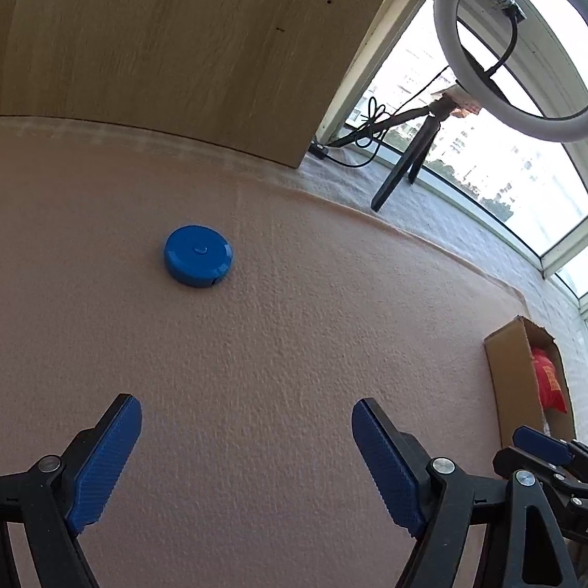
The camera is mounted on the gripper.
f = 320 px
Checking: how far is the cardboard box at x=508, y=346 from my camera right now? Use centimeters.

28.8 cm or so.

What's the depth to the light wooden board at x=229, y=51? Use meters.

About 0.242 m.

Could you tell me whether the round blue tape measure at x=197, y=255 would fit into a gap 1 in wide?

no

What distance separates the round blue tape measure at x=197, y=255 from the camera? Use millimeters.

I'd estimate 222 mm.

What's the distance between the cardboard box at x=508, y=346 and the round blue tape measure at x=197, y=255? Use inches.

Roughly 14.5 in.

